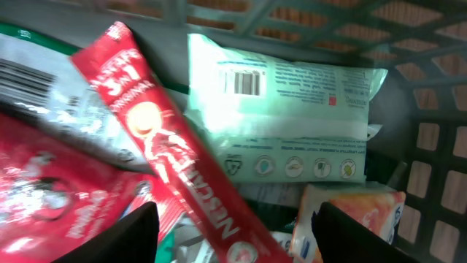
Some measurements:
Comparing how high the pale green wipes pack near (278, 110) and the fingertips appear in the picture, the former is higher.
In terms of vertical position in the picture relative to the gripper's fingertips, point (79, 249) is further down.
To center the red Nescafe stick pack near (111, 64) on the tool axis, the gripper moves 6.2 cm left and 5.0 cm up.
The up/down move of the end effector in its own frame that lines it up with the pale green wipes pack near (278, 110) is 2.4 cm up.
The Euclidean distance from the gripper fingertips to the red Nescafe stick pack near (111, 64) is 9.4 cm.
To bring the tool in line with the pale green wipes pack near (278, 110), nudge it right.
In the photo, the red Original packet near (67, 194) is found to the left of the gripper.
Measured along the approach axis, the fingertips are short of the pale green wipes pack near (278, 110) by 5.3 cm.
